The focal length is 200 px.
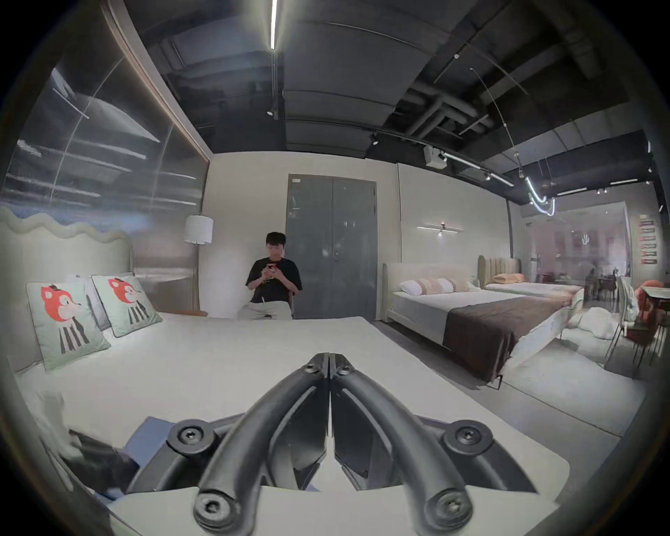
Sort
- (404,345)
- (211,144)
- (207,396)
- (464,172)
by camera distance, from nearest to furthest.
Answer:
(207,396) < (404,345) < (211,144) < (464,172)

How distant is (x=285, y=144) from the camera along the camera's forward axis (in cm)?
284.1

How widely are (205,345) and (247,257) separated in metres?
2.151

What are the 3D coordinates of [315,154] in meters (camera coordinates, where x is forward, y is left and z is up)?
(2.946, 0.329, 1.920)

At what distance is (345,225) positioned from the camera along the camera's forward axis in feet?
10.060

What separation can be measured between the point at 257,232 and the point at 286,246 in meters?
0.491

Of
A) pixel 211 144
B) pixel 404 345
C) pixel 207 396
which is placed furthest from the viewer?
pixel 211 144

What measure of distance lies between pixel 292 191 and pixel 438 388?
3037 millimetres

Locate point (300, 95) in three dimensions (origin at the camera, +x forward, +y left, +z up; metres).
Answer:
(1.658, 0.392, 1.959)

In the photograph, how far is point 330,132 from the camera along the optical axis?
241.8cm

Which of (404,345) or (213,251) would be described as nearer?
(404,345)

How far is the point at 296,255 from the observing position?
2.923 metres

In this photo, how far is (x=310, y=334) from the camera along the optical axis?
1.061 m

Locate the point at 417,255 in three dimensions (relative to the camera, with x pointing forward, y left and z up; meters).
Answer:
(3.287, -1.440, 0.246)

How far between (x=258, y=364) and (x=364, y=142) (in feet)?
10.371

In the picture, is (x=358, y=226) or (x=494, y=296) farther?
(x=358, y=226)

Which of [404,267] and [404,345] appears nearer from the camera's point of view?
[404,345]

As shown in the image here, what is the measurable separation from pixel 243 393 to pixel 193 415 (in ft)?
0.571

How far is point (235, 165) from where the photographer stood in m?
2.707

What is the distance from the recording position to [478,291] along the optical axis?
2.801 meters

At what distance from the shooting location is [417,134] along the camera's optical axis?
10.001 feet

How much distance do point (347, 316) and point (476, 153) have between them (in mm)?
4079

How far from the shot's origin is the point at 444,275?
10.356 ft
